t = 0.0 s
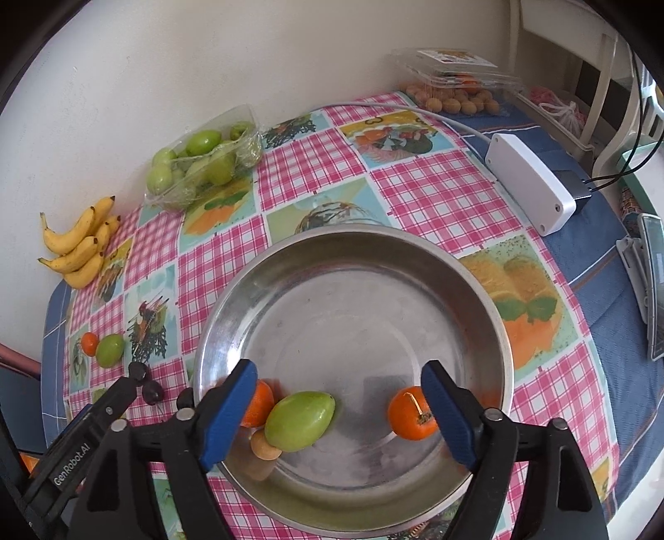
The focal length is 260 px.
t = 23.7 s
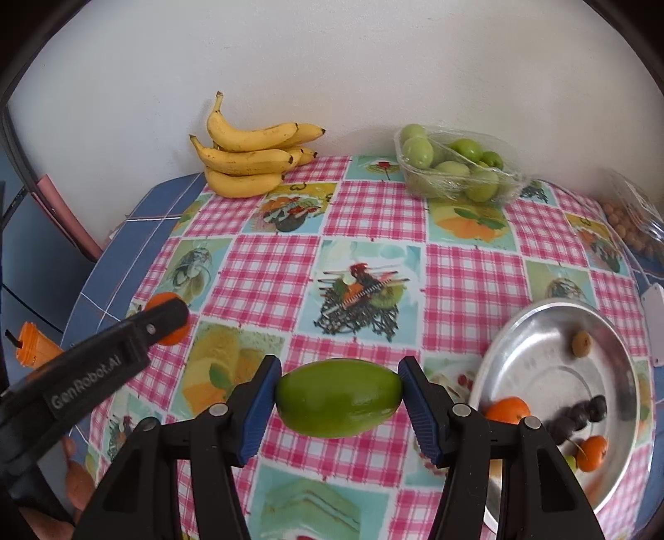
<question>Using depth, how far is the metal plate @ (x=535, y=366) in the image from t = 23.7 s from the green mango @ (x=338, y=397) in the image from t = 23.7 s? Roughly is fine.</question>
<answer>~215 mm</answer>
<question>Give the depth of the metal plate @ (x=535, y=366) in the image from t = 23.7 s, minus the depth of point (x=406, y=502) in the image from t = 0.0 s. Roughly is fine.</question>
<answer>57 mm</answer>
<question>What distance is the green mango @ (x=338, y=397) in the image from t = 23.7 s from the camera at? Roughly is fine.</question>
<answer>~92 mm</answer>
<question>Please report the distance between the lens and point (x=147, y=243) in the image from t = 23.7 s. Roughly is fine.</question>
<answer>~393 mm</answer>
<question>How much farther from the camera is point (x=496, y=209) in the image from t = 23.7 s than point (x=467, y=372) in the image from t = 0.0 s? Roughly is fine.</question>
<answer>130 mm</answer>
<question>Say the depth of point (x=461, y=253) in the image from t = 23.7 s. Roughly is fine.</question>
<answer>~263 mm</answer>
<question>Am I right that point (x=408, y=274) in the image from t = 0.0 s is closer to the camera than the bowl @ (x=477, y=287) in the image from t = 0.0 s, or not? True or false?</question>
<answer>False</answer>
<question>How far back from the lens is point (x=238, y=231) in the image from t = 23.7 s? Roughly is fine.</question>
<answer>~338 mm</answer>
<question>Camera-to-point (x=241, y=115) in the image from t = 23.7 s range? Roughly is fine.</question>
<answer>~369 mm</answer>
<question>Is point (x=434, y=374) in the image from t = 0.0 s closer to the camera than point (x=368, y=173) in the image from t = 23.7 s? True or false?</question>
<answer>True</answer>
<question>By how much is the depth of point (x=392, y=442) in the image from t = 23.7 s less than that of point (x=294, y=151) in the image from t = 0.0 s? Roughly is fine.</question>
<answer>124 mm</answer>
